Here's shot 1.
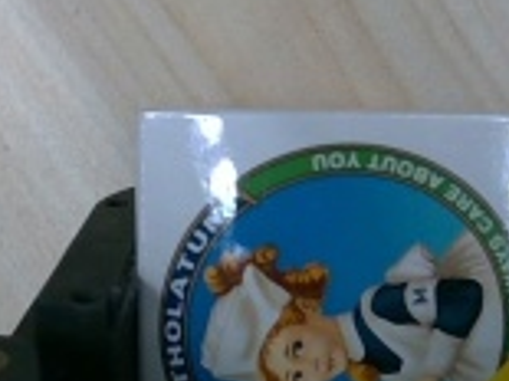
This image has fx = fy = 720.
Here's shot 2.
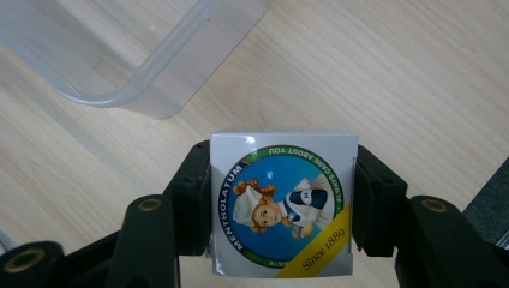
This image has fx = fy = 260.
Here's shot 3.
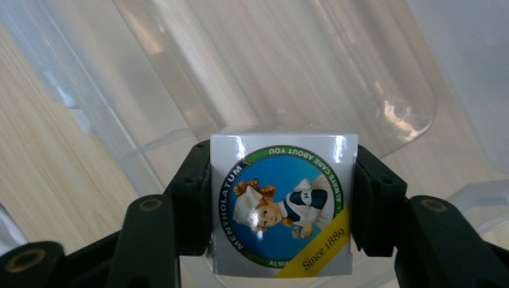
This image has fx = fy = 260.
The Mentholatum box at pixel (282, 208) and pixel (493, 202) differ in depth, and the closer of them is the Mentholatum box at pixel (282, 208).
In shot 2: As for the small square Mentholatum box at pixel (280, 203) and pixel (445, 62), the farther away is pixel (445, 62).
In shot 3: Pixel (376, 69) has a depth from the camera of 0.198m.
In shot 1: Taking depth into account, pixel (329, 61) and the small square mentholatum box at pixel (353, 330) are 0.071m apart.
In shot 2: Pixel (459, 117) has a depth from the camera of 0.247m.
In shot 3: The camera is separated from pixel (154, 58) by 0.199m.
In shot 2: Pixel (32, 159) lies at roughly 0.249m from the camera.
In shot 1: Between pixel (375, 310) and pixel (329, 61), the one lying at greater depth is pixel (329, 61).
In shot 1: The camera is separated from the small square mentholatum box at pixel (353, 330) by 0.077m.
